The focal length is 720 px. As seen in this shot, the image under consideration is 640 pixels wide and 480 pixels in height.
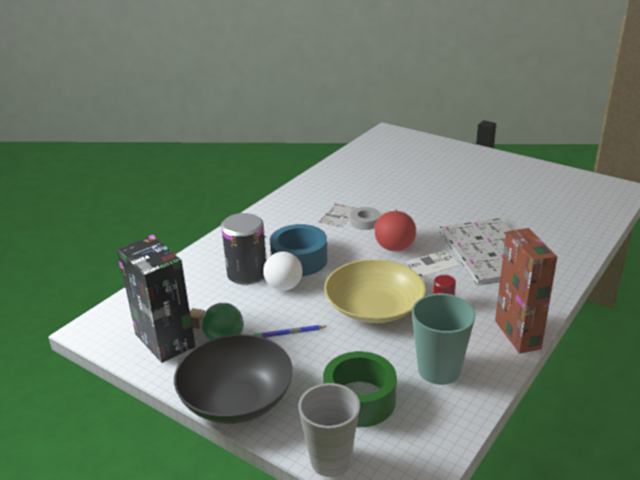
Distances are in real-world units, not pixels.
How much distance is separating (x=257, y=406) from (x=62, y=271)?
7.339 feet

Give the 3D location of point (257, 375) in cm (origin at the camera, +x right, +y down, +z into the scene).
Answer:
(-9.3, 20.1, 106.9)

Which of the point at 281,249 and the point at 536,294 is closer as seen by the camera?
the point at 536,294

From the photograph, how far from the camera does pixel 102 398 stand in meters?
2.374

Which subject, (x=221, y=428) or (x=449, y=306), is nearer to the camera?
(x=221, y=428)

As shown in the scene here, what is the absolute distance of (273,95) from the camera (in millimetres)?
3918

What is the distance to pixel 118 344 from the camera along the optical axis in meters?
1.150

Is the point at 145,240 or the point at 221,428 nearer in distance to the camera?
the point at 221,428

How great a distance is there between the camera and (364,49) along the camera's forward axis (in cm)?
374.5

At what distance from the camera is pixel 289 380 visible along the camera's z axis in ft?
3.264

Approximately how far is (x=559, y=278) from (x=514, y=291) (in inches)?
8.82

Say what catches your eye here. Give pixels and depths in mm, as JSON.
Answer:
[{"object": "ball", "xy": [283, 271], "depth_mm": 1219}]

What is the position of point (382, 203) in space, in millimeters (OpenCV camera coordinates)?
(131, -77, 1515)

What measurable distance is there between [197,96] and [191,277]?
2.821 meters

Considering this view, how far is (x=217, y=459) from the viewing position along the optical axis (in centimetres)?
214.2

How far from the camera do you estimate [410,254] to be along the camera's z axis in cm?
134.6

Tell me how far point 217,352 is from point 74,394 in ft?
4.962

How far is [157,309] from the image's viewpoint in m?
1.060
